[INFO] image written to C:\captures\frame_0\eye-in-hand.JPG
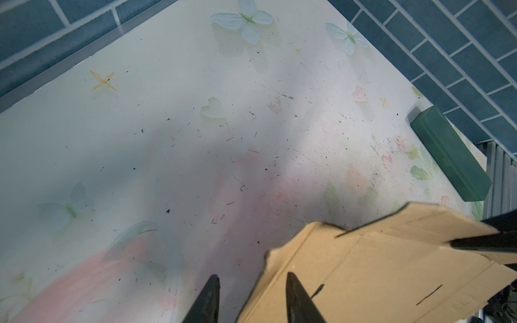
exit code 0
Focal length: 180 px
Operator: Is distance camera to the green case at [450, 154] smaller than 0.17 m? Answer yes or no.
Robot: no
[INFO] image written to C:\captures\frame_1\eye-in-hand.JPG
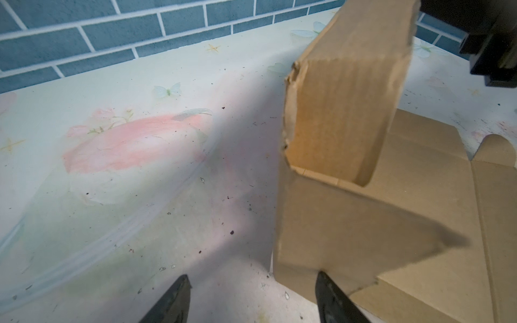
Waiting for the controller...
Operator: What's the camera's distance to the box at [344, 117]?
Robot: 0.059 m
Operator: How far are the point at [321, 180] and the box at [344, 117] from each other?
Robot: 0.020 m
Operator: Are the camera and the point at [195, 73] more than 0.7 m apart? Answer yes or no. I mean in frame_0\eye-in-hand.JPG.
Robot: no
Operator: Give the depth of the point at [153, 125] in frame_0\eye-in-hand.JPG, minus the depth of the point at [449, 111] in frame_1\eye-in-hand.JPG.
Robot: -0.066 m
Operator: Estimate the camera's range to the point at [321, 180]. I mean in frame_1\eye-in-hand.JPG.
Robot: 0.061 m
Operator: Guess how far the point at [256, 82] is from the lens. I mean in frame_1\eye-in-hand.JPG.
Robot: 0.317 m
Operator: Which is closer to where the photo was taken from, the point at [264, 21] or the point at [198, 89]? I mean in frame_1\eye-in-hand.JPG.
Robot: the point at [198, 89]
